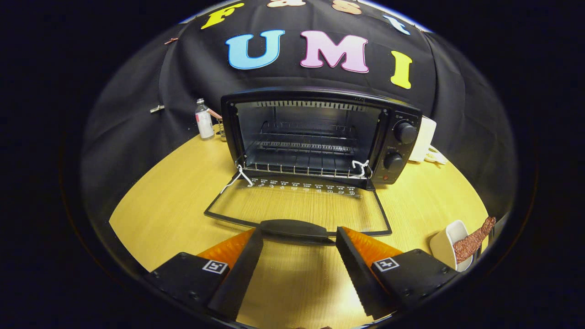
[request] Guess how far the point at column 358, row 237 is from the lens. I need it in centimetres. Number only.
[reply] 11
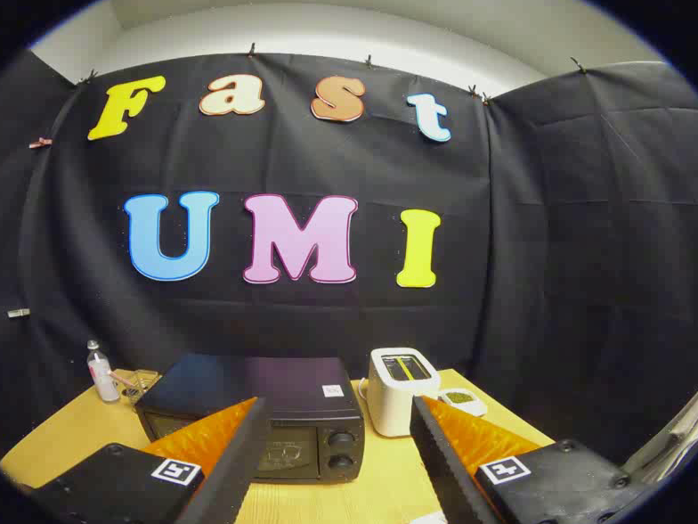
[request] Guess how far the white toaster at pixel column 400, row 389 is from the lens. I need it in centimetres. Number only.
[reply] 46
